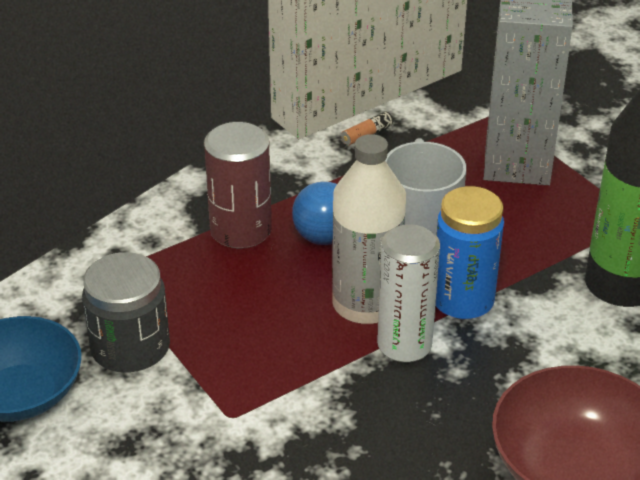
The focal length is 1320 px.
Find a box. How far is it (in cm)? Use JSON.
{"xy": [527, 89], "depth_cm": 140.4}
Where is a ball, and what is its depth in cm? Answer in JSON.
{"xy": [315, 213], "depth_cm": 135.8}
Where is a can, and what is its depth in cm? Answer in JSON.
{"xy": [407, 292], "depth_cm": 120.6}
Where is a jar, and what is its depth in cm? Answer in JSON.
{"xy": [125, 312], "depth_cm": 120.7}
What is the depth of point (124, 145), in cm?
293.3
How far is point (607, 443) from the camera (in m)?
1.185
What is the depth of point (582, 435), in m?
1.193
